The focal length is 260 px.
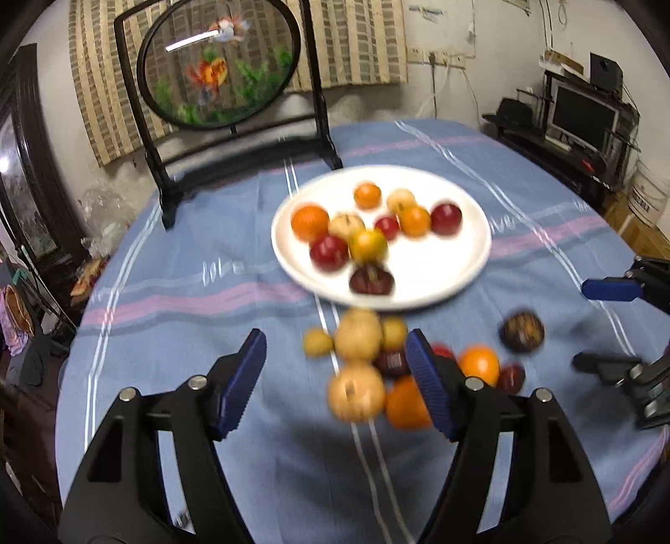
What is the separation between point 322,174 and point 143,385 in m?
0.433

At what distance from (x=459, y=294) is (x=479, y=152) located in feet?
1.275

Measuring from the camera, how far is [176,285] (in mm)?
284

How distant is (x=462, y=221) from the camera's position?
0.274 meters

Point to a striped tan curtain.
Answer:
(360, 42)

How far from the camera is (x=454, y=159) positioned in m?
0.428

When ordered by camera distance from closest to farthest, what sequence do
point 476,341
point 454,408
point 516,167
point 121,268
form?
point 454,408 < point 476,341 < point 121,268 < point 516,167

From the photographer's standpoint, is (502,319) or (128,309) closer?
(502,319)

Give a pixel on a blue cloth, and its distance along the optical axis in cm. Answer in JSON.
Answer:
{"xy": [176, 293], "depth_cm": 27.3}

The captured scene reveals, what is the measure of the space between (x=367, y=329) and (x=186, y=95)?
470 millimetres

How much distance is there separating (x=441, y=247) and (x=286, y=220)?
18.8cm

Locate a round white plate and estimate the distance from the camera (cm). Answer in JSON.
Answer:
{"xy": [452, 267], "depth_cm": 25.3}

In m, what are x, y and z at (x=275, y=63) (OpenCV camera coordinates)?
(-0.104, -0.356, 0.343)

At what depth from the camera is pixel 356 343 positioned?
18.4cm

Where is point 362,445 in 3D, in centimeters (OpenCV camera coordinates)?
(2.0, 13.0, 15.2)

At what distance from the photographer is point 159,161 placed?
1.256 feet

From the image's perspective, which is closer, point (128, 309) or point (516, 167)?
point (128, 309)

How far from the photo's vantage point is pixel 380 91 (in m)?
0.947

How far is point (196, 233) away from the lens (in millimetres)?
363

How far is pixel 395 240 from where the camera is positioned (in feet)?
0.964

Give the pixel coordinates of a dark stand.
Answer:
[582,113]
